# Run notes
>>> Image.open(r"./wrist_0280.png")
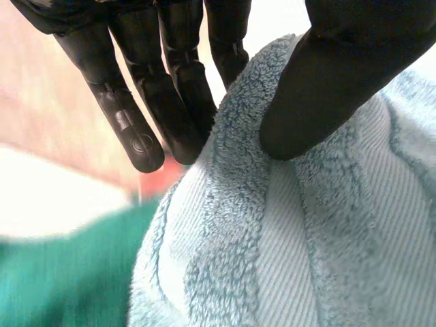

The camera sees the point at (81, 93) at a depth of sixty-five centimetres.
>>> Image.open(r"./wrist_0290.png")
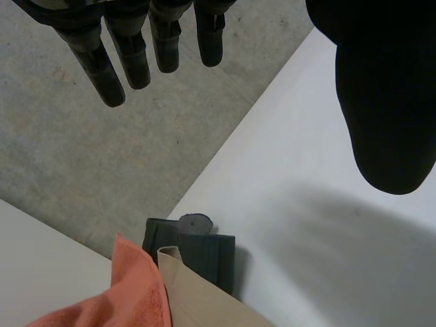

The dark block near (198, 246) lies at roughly twenty-six centimetres from the camera.
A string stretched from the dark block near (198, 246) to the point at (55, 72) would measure fifty-eight centimetres.
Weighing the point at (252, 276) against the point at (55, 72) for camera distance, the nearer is the point at (252, 276).
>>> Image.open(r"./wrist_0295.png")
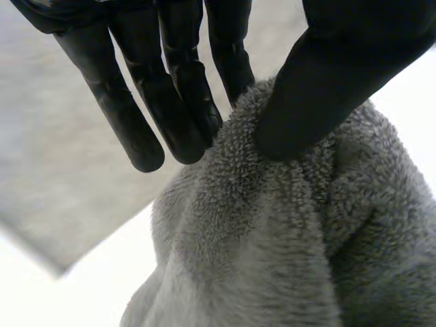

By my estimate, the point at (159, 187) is seventy-one centimetres from the camera.
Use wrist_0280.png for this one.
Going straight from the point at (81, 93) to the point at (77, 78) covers four centimetres.
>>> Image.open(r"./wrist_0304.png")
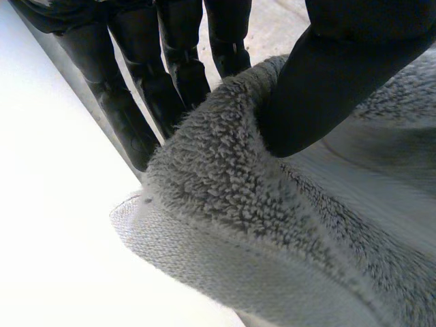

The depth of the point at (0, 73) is sixty-three centimetres.
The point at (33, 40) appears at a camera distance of eighty-five centimetres.
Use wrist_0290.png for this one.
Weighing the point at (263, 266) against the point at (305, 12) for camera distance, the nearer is the point at (263, 266).
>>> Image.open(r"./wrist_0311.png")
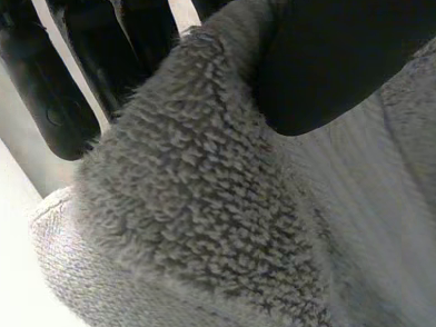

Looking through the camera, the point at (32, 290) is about fifty-six centimetres away.
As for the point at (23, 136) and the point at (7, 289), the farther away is the point at (23, 136).
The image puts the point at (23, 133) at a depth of seventy-eight centimetres.
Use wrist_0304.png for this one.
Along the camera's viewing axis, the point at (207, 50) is sixty-seven centimetres out.
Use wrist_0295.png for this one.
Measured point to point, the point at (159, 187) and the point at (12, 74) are forty-one centimetres apart.
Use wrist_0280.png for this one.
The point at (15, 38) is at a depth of fifty-seven centimetres.
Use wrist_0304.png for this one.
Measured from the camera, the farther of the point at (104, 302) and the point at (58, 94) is the point at (58, 94).
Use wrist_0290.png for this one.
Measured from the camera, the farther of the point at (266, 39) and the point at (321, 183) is the point at (266, 39).
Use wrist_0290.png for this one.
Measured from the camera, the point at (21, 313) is forty-seven centimetres away.
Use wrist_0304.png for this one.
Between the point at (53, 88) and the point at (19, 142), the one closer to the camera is the point at (19, 142).
